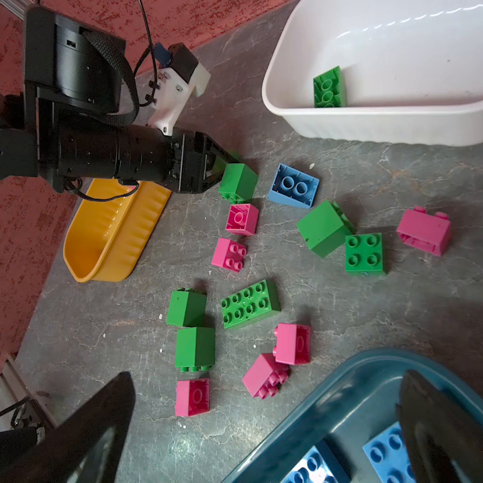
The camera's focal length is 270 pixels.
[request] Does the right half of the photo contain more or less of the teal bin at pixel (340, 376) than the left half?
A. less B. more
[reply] B
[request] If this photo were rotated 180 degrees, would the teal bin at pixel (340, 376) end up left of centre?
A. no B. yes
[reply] B
